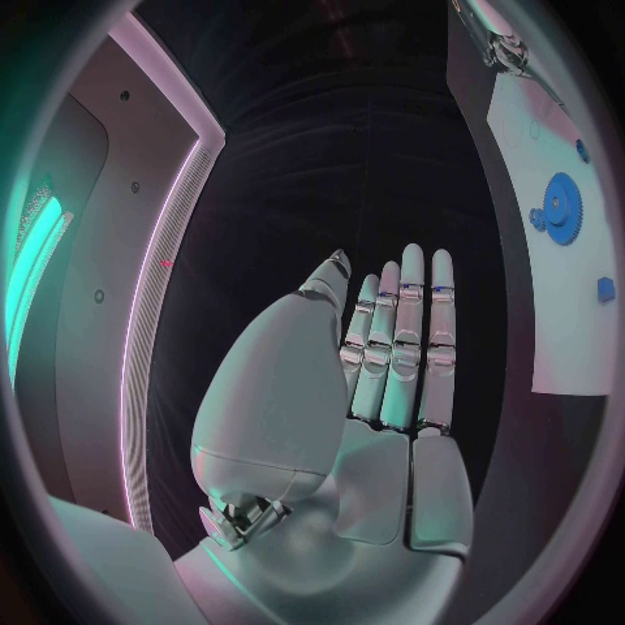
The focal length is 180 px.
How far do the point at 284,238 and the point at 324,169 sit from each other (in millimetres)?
336

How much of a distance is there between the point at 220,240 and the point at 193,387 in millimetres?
674

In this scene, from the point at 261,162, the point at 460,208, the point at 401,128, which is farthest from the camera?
the point at 261,162

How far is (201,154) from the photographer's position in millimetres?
1049

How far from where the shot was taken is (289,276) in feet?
2.294

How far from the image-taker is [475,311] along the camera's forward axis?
1.448 feet

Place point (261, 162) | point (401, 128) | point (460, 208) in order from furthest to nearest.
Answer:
point (261, 162)
point (401, 128)
point (460, 208)

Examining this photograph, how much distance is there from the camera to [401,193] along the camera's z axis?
599 millimetres

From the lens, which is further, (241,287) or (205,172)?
(205,172)

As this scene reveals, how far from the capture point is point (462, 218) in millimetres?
503

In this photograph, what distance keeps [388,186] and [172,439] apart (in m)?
1.607

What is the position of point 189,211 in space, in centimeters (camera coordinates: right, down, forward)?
(-97.9, -63.7, 110.6)

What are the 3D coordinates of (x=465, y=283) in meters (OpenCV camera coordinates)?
(0.510, -0.082, 0.475)

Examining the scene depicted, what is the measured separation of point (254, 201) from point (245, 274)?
351 mm

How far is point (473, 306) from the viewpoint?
44.8cm

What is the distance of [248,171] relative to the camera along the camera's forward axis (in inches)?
37.70

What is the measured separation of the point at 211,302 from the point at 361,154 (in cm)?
94.8

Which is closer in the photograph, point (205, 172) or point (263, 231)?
point (263, 231)

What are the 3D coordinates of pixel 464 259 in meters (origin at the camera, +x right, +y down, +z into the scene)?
(0.523, -0.151, 0.487)

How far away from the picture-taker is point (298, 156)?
32.23 inches

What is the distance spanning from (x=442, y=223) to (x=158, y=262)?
1688 mm

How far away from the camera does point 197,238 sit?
101.9 centimetres

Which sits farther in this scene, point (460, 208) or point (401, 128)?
point (401, 128)
